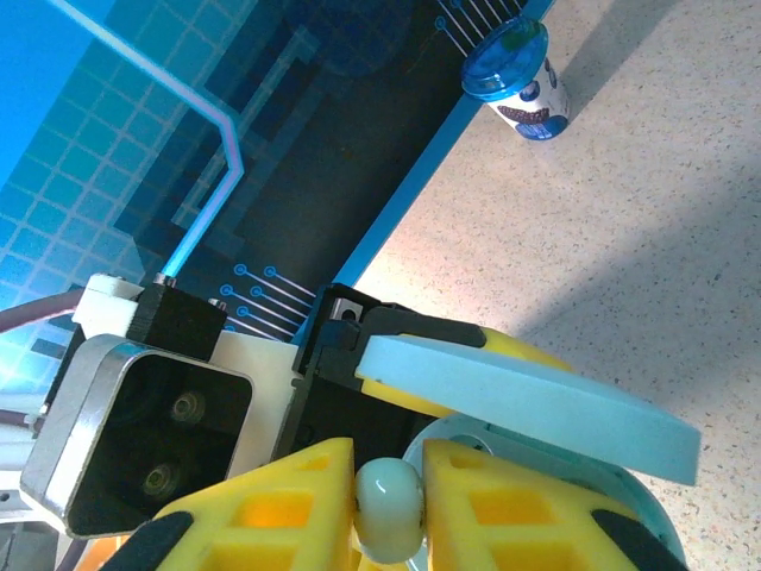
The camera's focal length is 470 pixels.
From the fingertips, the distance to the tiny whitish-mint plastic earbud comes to 15 millimetres.
